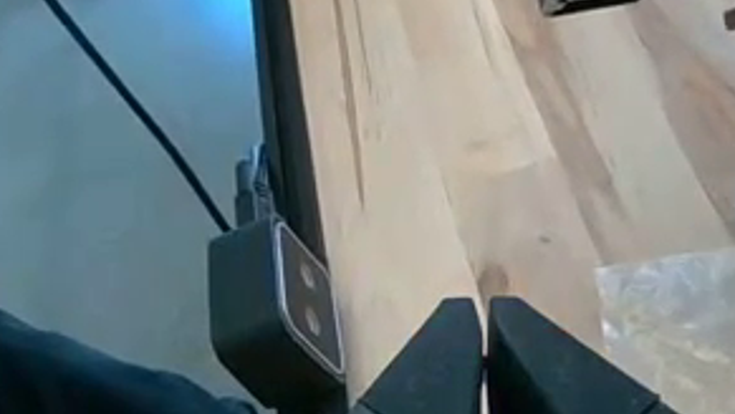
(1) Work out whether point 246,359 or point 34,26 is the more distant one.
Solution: I'd go with point 34,26.
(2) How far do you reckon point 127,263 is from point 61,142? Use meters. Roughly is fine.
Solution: That's roughly 0.4 meters.
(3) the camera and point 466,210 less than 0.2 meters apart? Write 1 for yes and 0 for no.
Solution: 0
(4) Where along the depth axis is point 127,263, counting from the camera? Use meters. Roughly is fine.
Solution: I'd estimate 1.4 meters.
